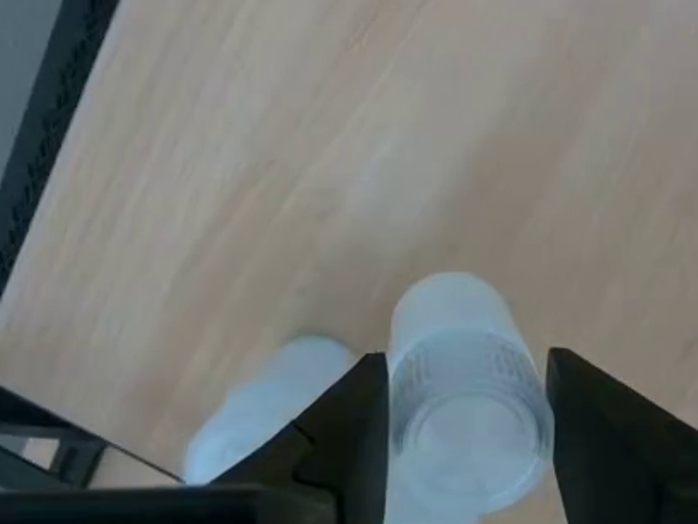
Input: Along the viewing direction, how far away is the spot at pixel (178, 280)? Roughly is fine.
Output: approx. 32 centimeters
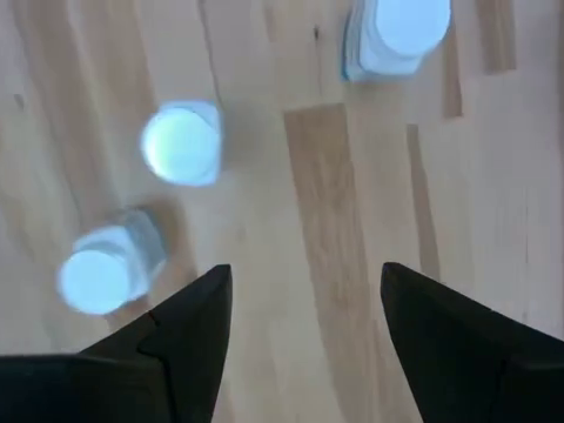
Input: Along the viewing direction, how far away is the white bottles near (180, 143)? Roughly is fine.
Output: approx. 19 centimeters
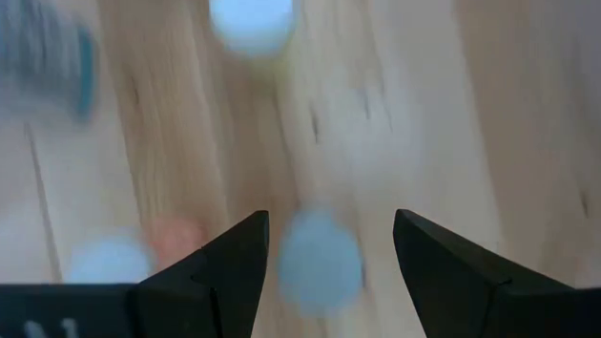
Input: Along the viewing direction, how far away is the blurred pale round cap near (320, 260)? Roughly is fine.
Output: approx. 10 centimeters
